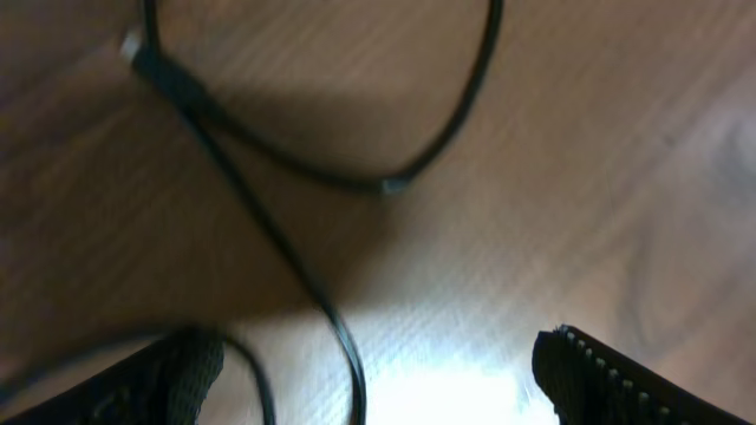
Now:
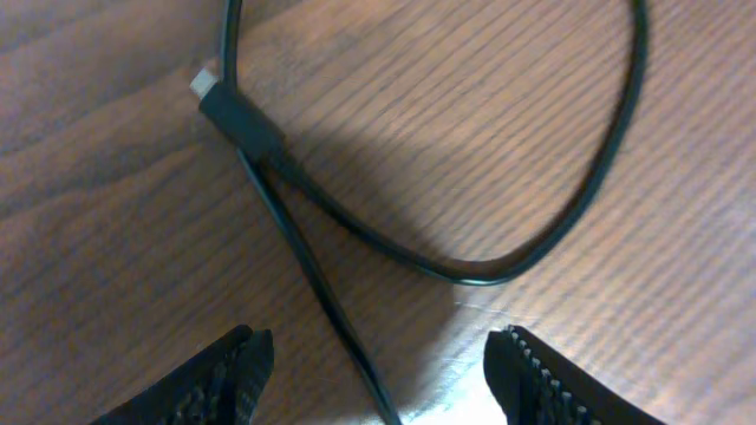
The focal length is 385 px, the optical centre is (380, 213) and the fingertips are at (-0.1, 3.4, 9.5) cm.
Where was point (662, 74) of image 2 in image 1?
[518, 14]
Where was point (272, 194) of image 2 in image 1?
[207, 139]
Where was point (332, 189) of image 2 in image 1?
[254, 128]
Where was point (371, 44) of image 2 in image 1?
[271, 6]
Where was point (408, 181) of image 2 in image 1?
[315, 116]
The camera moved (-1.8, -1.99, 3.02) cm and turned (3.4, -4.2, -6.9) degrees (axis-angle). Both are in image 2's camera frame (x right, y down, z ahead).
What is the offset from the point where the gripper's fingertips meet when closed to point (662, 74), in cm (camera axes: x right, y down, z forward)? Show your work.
Match in image 1: (518, 14)
Lens distortion: small
Corrected for the turn = (518, 14) rotated by (-3.4, 4.2, 6.9) degrees = (568, 56)
Disparity in x = 568 − 662 = -94 px
Pixels from centre = 568 − 380 = 188 px
Depth = (focal length × move right − pixels from centre × move ahead) / disparity = (385 × (-1.8) − 188 × 3.02) / (-94) = (-693 − 567.76) / (-94) = -1260.76 / (-94) = 13.4 cm
Right of the camera = (x − centre x) × depth / focal length = (662 − 380) × 13.4 / 385 = 9.8 cm
Down from the camera = (y − centre y) × depth / focal length = (74 − 213) × 13.4 / 385 = -4.8 cm
From the fingertips = (right, down, depth) − fingertips = (9.8, -4.8, 13.4) − (-0.1, 3.4, 9.5) = (9.9, -8.2, 3.9) cm
Between the fingers? no
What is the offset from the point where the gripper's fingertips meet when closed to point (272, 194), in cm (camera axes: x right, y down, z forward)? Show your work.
Match in image 1: (207, 139)
Lens distortion: small
Corrected for the turn = (207, 139) rotated by (-3.4, 4.2, 6.9) degrees = (250, 146)
Disparity in y = 146 − 194 = -48 px
Pixels from centre = 146 − 213 = -67 px
Depth = (focal length × move down − pixels from centre × move ahead) / disparity = (385 × (-1.99) − (-67) × 3.02) / (-48) = (-766.15 − (-202.34)) / (-48) = -563.81 / (-48) = 11.7 cm
Right of the camera = (x − centre x) × depth / focal length = (272 − 380) × 11.7 / 385 = -3.3 cm
Down from the camera = (y − centre y) × depth / focal length = (194 − 213) × 11.7 / 385 = -0.6 cm
From the fingertips = (right, down, depth) − fingertips = (-3.3, -0.6, 11.7) − (-0.1, 3.4, 9.5) = (-3.2, -4.0, 2.2) cm
Between the fingers? no
